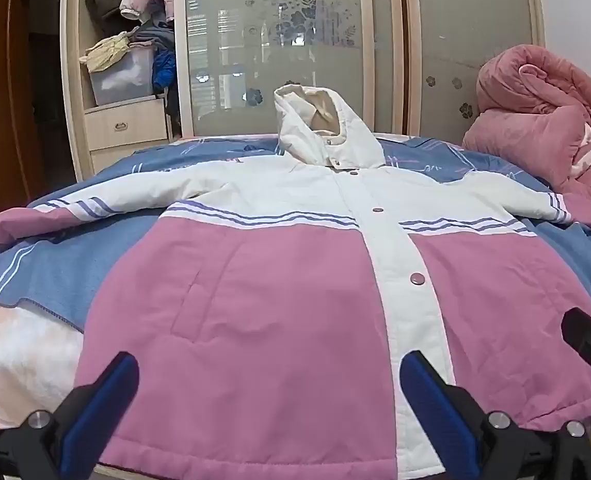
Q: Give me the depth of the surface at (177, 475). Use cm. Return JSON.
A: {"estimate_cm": 14.6}
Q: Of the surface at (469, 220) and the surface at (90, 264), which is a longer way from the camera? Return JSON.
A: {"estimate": "surface at (469, 220)"}
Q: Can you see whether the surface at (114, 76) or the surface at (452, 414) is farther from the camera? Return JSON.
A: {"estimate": "surface at (114, 76)"}
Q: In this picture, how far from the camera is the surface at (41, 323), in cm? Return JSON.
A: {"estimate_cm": 22.9}
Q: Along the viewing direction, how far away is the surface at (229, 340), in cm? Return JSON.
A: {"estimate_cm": 22.0}
